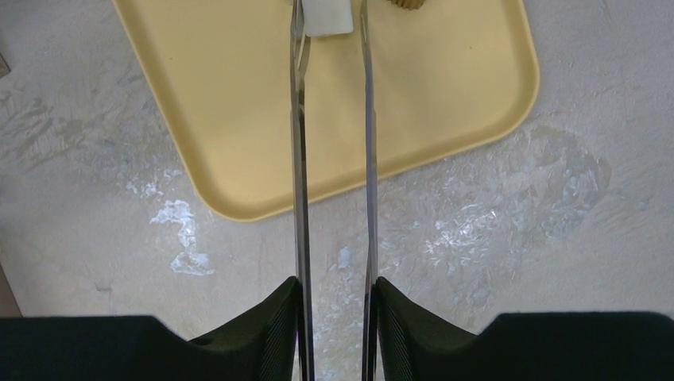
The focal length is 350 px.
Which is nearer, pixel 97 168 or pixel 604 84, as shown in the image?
pixel 604 84

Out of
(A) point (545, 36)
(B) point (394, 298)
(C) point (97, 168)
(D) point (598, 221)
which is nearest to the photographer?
(B) point (394, 298)

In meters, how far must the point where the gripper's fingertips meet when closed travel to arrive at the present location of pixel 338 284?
0.104

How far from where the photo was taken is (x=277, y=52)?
21.4 centimetres

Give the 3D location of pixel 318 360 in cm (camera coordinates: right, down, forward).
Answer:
(-1.9, 12.6, 26.1)

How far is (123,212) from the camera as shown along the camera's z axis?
0.248 m

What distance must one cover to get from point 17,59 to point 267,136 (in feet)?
0.586

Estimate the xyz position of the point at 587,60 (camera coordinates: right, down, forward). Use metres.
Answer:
(0.145, -0.080, 0.202)

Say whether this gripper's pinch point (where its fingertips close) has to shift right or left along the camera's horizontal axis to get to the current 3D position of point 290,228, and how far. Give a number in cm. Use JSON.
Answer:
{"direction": "left", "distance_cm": 3.4}

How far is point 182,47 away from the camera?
8.58 inches

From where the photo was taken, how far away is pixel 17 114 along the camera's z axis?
23.9 cm

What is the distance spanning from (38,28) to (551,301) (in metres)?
0.390

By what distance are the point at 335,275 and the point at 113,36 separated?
217 mm

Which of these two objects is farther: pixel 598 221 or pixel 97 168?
pixel 97 168

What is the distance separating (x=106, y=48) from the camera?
0.224 metres

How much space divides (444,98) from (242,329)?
7.11 inches

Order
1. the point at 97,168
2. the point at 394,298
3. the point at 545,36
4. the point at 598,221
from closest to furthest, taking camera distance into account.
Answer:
the point at 394,298, the point at 545,36, the point at 598,221, the point at 97,168

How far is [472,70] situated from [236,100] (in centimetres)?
14.8

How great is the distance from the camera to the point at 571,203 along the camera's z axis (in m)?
0.221

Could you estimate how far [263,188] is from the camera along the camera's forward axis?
0.232 metres

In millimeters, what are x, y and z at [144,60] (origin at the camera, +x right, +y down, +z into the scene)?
(-124, -83, 212)

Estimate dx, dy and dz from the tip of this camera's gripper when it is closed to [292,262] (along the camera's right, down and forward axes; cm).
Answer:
(-3.3, 1.2, 9.9)

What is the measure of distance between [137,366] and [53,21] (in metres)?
0.286

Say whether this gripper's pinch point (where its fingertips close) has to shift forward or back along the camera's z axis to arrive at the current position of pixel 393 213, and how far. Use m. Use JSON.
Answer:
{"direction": "forward", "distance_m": 0.086}

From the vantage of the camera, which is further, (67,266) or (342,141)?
(67,266)

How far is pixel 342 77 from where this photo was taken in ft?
0.702

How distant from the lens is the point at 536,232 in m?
0.226
